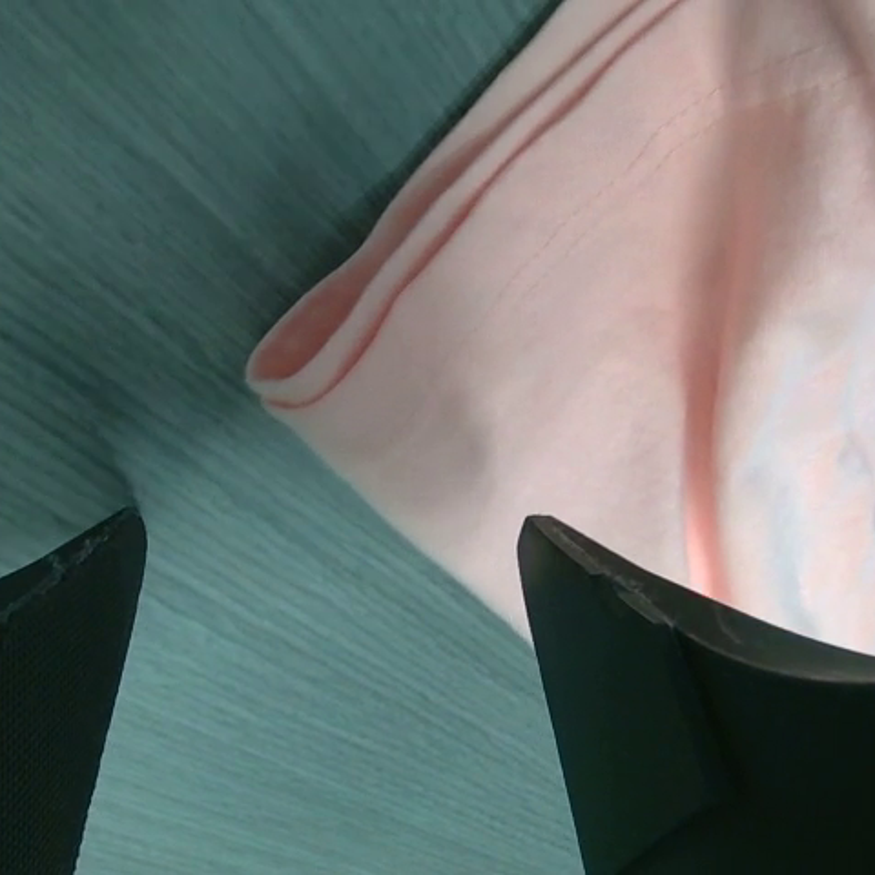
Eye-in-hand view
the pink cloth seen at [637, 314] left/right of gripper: right
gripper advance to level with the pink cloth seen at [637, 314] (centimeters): 5.1
